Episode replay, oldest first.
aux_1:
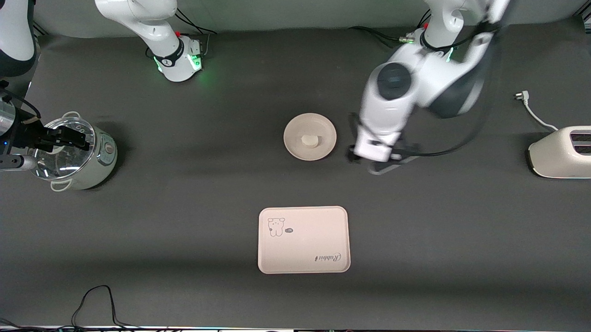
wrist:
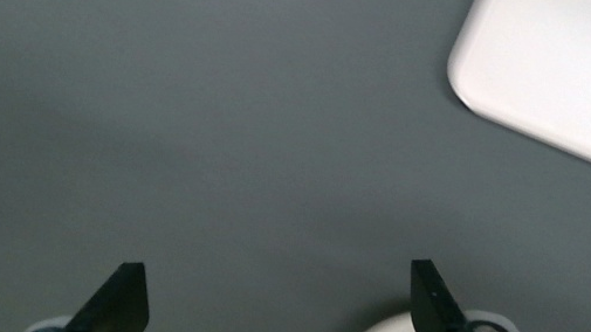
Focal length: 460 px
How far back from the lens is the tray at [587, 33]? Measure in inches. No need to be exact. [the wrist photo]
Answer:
15 inches.
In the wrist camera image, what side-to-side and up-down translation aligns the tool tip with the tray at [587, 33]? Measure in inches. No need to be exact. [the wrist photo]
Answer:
I'd say 10 inches to the right and 5 inches up.
